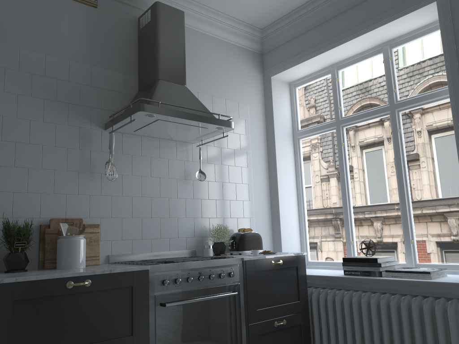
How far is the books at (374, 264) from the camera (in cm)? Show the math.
Endpoints: (342, 265), (399, 263)
Physical size ≈ 46.7 cm
Size in pixels = √((399 − 342)² + (265 − 263)²) = 57 px
Focal length ≈ 400 px
Distance from the camera = focal length × physical size ÷ size in pixels = 400 × 46.7 ÷ 57 = 327.7 cm
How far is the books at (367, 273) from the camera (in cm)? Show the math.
Endpoints: (343, 273), (385, 273)
Physical size ≈ 34.1 cm
Size in pixels = 385 − 343 = 42 px
Distance from the camera = focal length × physical size ÷ size in pixels = 400 × 34.1 ÷ 42 = 324.8 cm
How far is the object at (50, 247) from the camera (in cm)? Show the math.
Endpoints: (39, 244), (99, 244)
Physical size ≈ 41.6 cm
Size in pixels = 99 − 39 = 60 px
Distance from the camera = focal length × physical size ÷ size in pixels = 400 × 41.6 ÷ 60 = 277.3 cm
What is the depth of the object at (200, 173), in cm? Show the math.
Endpoints: (199, 146), (205, 179)
Physical size ≈ 29.8 cm
Size in pixels = √((205 − 199)² + (179 − 146)²) = 34 px
Distance from the camera = focal length × physical size ÷ size in pixels = 400 × 29.8 ÷ 34 = 350.6 cm
